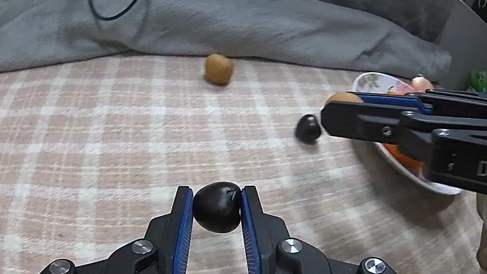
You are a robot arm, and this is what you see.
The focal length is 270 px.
How much is the width of the brown round fruit at [218, 67]? Approx. 2.8cm.
Which of these two is further from the camera: the dark fruit at [216, 204], the plate at [369, 82]? The plate.
